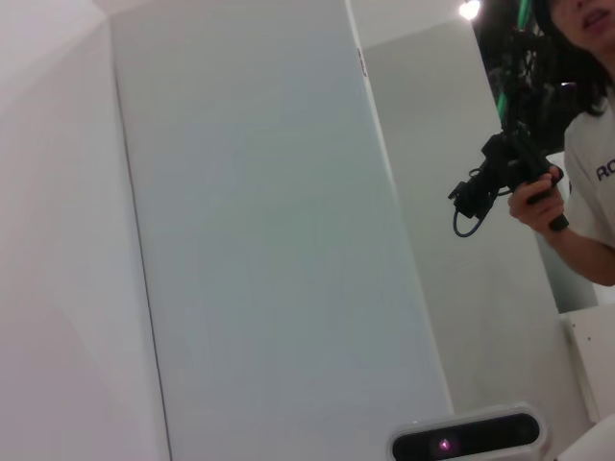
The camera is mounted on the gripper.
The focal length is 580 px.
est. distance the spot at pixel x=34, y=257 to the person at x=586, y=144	970 mm
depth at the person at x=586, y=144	1112 mm
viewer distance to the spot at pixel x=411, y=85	1930 mm
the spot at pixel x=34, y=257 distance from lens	649 mm
